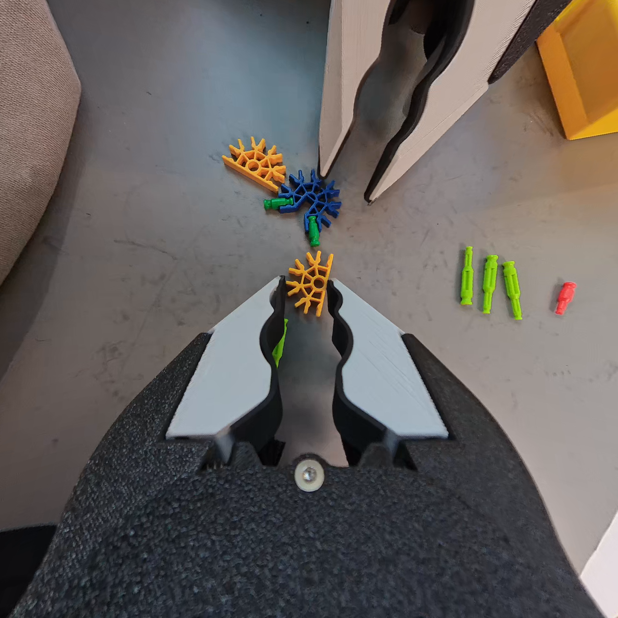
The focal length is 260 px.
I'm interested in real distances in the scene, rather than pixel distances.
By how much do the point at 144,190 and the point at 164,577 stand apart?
0.577 feet

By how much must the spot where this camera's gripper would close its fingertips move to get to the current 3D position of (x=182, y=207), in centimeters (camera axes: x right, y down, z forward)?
(-7.6, -4.6, 0.2)

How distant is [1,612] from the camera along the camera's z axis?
11.2 cm

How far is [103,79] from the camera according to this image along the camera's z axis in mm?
157

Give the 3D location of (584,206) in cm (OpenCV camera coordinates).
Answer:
(18.9, -7.0, 17.8)

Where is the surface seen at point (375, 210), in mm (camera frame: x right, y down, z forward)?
(43, -63, 165)

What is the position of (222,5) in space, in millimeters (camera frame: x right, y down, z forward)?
(-56, -196, 168)

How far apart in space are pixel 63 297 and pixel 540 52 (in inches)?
13.73

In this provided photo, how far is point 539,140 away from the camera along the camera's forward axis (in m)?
0.18

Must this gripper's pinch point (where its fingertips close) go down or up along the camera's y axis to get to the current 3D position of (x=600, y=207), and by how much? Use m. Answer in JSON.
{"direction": "up", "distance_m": 0.055}

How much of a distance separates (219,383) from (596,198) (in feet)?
0.87

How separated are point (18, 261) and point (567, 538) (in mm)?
356

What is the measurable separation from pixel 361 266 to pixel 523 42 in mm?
111

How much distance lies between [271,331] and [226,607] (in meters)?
0.07

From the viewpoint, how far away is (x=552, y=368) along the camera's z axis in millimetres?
165

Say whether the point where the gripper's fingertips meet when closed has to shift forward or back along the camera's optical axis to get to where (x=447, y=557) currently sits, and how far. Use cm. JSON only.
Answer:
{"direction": "back", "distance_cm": 11.1}

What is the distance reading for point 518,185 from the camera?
0.17 meters

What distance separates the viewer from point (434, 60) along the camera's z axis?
12.8 cm

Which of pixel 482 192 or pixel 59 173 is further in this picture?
pixel 482 192

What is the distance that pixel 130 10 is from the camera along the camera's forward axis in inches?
6.37

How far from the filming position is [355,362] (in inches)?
3.28

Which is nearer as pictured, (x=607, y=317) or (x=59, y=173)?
(x=59, y=173)

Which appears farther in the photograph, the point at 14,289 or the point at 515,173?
the point at 515,173

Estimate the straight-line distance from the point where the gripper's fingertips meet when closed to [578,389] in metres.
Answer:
0.18

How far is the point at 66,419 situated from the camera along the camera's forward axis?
13.8cm
